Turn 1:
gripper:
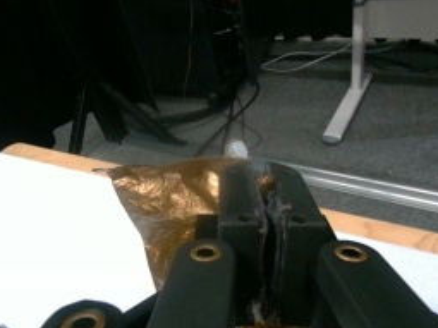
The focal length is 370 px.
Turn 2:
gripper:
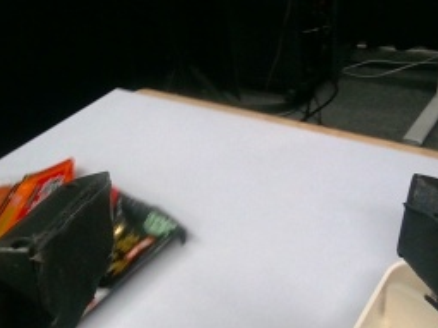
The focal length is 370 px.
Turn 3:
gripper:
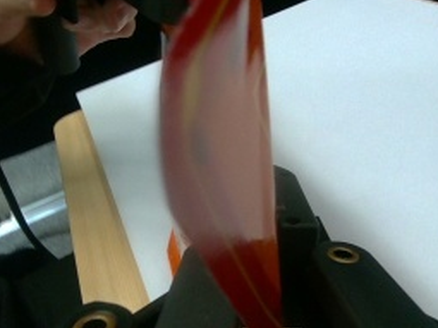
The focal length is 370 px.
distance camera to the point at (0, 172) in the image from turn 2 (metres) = 0.57
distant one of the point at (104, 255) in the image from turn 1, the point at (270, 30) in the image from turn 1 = point at (270, 30) in the image from turn 1
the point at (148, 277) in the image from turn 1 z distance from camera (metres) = 0.38
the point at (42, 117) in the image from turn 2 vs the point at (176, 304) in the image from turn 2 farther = point at (42, 117) in the image from turn 2
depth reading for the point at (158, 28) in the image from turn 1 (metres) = 1.45
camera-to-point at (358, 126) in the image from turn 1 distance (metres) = 1.51
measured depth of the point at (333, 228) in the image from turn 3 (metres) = 0.28
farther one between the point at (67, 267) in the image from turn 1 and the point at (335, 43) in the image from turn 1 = point at (335, 43) in the image from turn 1
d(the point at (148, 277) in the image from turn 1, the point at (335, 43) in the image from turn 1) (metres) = 1.97
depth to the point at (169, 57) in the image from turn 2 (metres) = 1.68
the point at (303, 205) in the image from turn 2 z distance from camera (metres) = 0.41
